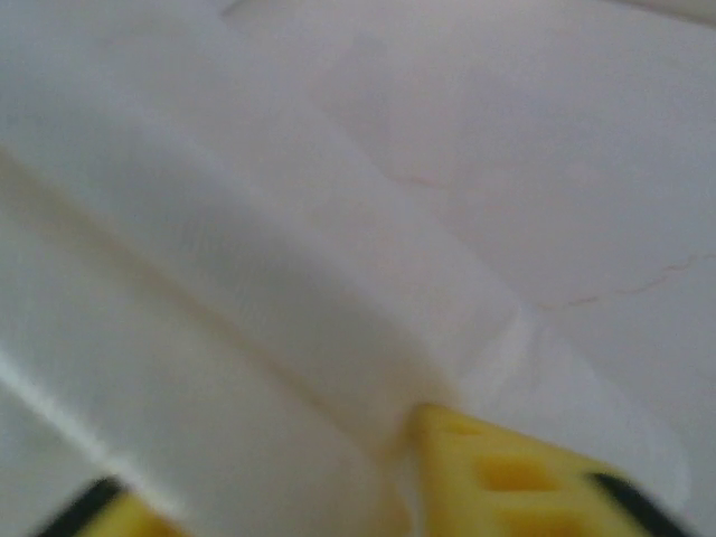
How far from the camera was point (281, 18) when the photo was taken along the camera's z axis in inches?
17.58

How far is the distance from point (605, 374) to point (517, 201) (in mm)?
124

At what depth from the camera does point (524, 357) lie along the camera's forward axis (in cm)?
24.0

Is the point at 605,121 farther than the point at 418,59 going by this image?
No

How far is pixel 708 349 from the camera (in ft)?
0.785

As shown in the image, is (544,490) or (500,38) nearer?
(544,490)

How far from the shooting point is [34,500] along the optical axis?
0.232m

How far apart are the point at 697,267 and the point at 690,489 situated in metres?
0.129

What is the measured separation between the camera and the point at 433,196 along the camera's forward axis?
1.021 feet

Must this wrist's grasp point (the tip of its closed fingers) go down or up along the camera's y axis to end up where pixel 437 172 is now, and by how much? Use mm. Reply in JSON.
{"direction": "up", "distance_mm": 104}

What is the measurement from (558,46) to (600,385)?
0.980 ft

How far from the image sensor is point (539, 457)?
2.70 inches

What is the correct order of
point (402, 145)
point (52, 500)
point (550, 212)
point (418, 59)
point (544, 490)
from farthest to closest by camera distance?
point (418, 59), point (402, 145), point (550, 212), point (52, 500), point (544, 490)

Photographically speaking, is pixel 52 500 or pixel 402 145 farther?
pixel 402 145

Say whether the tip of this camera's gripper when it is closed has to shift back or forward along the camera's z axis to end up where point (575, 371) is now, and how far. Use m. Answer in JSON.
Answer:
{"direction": "forward", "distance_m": 0.145}

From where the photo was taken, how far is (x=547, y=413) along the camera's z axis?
22.3cm

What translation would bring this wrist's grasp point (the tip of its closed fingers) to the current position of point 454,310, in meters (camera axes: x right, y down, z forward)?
(0.054, -0.010, 0.154)

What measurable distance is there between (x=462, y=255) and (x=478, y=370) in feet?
0.273

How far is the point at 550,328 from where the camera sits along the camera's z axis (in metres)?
0.254

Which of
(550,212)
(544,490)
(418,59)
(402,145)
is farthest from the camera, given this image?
(418,59)

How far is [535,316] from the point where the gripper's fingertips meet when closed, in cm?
19.6

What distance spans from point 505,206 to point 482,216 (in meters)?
0.018

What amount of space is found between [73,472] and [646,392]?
1.021 ft

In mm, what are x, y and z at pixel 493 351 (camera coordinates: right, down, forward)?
(75, 45, 239)

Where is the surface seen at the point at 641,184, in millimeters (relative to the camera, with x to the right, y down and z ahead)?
(196, -58, 299)

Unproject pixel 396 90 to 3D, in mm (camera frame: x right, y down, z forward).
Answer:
(35, -152, 373)

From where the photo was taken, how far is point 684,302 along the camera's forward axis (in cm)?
25.4
